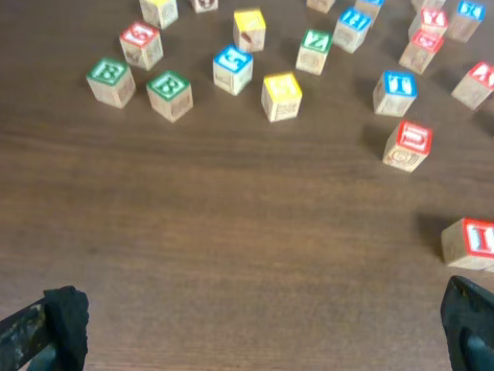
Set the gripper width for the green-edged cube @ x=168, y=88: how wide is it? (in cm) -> about 4.1 cm
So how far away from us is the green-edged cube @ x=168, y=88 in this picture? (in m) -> about 0.316 m
